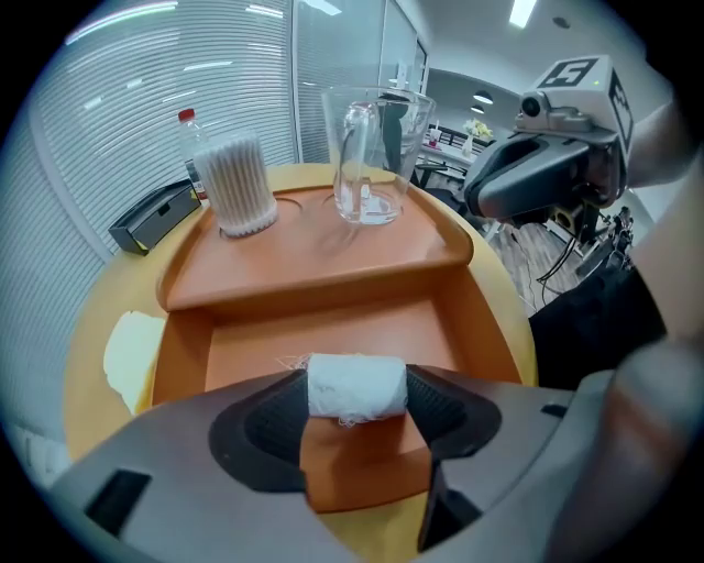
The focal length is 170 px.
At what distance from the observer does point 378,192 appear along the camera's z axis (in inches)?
4.64

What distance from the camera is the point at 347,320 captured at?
0.488 feet

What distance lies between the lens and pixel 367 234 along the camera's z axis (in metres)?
0.129

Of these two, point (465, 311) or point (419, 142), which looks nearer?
point (419, 142)

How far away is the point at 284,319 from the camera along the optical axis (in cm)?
14.4

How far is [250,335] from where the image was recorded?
0.133 metres

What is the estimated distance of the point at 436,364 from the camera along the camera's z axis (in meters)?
0.127

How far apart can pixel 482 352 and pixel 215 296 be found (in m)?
0.197

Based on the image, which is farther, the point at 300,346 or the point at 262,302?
the point at 300,346

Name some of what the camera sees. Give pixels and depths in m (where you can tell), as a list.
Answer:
- small white roll (355, 386): 0.083 m
- clear glass mug (370, 155)
- orange box (329, 341): 0.137 m

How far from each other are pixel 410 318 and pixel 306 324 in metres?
0.098

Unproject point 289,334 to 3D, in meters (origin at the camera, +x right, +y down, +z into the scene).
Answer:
(-0.058, 0.045, 0.138)

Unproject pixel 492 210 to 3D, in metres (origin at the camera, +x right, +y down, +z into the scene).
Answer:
(0.092, -0.049, 0.087)

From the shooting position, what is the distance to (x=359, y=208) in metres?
0.128

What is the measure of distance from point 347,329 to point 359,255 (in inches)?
2.67

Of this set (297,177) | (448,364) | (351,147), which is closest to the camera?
(351,147)

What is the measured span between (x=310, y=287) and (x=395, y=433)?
0.123 metres

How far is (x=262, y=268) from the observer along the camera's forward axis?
0.103 m
